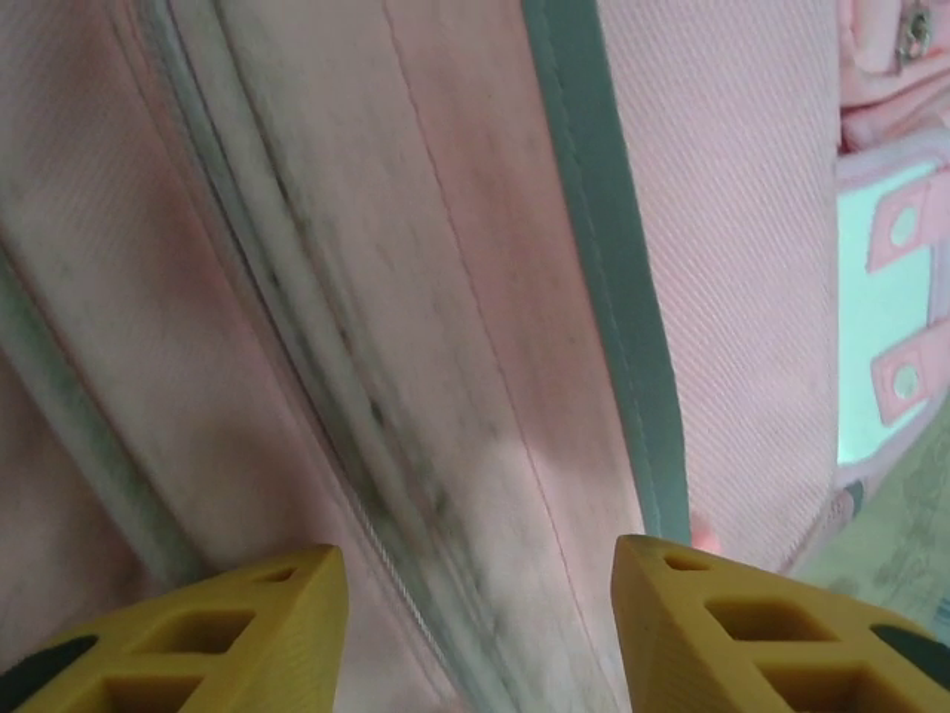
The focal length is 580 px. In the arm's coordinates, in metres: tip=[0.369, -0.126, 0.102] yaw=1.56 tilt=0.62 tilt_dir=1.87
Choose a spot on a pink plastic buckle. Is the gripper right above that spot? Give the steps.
Pink plastic buckle: at (912, 219)
Spot straight below the gripper: (411, 507)
Offset right in the picture ≈ 0.180 m
Offset up in the picture ≈ 0.051 m
Picture right, in the arm's axes = (cos(yaw), sin(yaw)) = (cos(1.56), sin(1.56)) = (0.011, 1.000)
Picture up, in the arm's axes = (-sin(yaw), cos(yaw)) = (-1.000, 0.011)
Move = offset right × picture right + offset up × picture up = 0.180 × (0.011, 1.000) + 0.051 × (-1.000, 0.011) = (-0.049, 0.181) m
Goal = tip + move = (0.369, -0.126) + (-0.049, 0.181) = (0.320, 0.055) m
Length of the move = √((-0.049)² + 0.181²) = 0.188 m
Lined up (within 0.02 m)? 0.188 ≥ 0.02, so no
